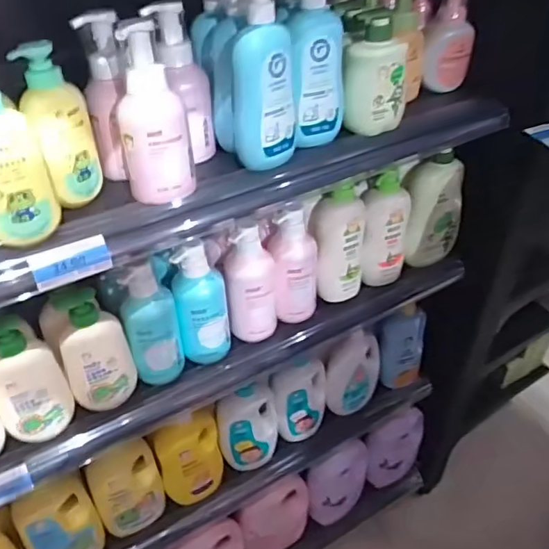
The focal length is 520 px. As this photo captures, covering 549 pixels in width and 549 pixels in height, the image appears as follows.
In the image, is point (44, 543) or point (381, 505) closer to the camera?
point (44, 543)

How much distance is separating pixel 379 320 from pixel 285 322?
0.264 meters

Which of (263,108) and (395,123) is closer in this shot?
(263,108)

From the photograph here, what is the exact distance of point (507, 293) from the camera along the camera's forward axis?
1107 mm

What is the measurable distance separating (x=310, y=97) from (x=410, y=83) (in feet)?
0.711

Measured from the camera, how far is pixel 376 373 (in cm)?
113.3

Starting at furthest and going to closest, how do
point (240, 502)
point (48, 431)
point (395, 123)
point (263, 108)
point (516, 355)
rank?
point (516, 355), point (240, 502), point (395, 123), point (48, 431), point (263, 108)

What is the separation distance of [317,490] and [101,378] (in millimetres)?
693

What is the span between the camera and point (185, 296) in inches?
28.87

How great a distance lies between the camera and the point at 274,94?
1.978 ft

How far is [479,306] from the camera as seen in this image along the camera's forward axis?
3.742 feet

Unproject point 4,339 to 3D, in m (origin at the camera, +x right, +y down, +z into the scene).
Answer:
(-0.319, 0.077, 0.600)

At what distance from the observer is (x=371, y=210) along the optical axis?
871mm

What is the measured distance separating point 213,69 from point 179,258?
24.6 cm

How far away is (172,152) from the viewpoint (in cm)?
57.5

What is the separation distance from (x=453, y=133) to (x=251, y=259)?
39.7 centimetres

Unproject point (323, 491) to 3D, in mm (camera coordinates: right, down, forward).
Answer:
(111, 497, 1197)

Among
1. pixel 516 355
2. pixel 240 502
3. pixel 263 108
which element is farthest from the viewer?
pixel 516 355

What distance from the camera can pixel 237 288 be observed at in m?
0.779

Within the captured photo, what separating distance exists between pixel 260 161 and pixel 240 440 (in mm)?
556

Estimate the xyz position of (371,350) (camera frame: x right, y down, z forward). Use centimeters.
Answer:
(20.1, 15.9, 109.7)

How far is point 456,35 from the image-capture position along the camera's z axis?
828 millimetres

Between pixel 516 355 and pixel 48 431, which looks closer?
pixel 48 431
